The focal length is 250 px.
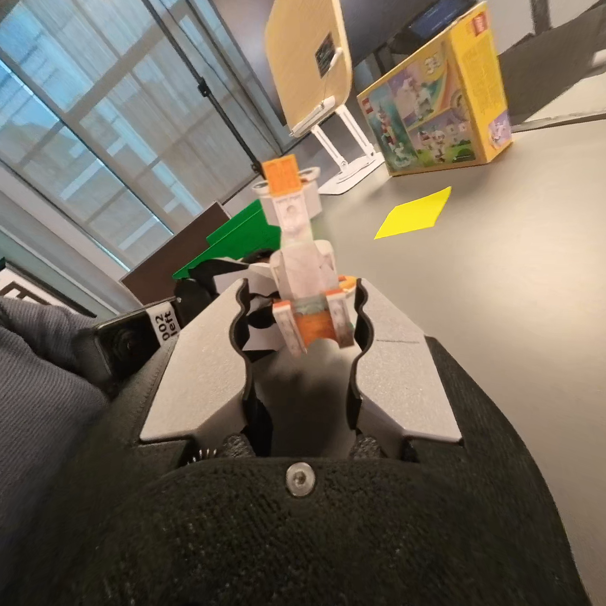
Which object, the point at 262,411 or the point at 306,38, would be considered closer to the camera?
the point at 262,411

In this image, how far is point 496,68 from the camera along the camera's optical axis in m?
0.27

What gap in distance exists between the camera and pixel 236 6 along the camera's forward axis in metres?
1.15

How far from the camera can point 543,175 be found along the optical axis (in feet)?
0.78

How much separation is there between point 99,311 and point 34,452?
3264 mm

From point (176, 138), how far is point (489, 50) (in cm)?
302.9

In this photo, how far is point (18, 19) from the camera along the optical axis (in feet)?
6.66

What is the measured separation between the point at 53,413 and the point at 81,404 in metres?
0.03

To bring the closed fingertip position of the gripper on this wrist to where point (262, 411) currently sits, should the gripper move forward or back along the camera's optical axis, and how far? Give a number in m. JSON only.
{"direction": "forward", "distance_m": 0.076}

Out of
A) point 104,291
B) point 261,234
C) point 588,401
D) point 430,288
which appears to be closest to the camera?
point 588,401

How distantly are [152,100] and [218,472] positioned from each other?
3.32m

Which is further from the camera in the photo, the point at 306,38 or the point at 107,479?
the point at 306,38

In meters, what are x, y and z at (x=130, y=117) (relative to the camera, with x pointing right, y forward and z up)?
(-1.640, 2.417, 1.766)

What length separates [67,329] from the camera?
0.35 meters

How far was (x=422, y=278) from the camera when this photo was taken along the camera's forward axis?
0.766 ft

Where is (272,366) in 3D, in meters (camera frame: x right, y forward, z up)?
(-0.033, 0.273, -0.068)

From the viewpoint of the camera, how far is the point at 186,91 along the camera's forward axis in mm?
2375

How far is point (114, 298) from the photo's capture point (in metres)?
2.97

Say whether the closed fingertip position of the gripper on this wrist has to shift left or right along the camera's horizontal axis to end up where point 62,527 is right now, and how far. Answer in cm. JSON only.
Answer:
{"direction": "left", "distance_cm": 4.4}

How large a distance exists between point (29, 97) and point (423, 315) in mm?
3729

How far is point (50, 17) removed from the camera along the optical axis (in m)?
2.05

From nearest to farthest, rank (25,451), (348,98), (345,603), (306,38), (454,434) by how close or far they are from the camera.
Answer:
(345,603) < (454,434) < (25,451) < (306,38) < (348,98)

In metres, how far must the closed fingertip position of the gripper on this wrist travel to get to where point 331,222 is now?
0.37

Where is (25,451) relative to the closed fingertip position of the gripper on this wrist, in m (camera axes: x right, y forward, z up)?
(-0.268, 0.092, -0.157)

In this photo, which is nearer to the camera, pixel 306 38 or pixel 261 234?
pixel 261 234

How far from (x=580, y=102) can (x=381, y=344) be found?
16.62 inches

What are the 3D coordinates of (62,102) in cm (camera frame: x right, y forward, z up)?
(-218.1, 230.2, 181.3)
